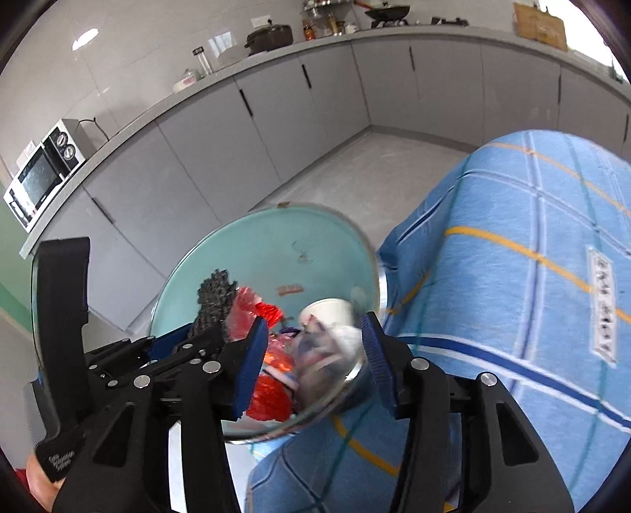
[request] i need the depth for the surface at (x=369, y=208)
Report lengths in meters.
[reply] Roughly 1.117 meters from the viewpoint.
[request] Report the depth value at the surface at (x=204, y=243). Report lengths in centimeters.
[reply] Its depth is about 25.1 centimeters.
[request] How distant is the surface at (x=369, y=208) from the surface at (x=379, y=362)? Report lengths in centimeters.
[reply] Just about 109.5 centimeters.
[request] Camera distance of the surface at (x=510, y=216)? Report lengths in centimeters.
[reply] Somewhere near 13.5 centimeters.
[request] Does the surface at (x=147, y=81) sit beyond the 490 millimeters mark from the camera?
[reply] Yes.
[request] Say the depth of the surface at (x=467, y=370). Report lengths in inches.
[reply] 3.6 inches.
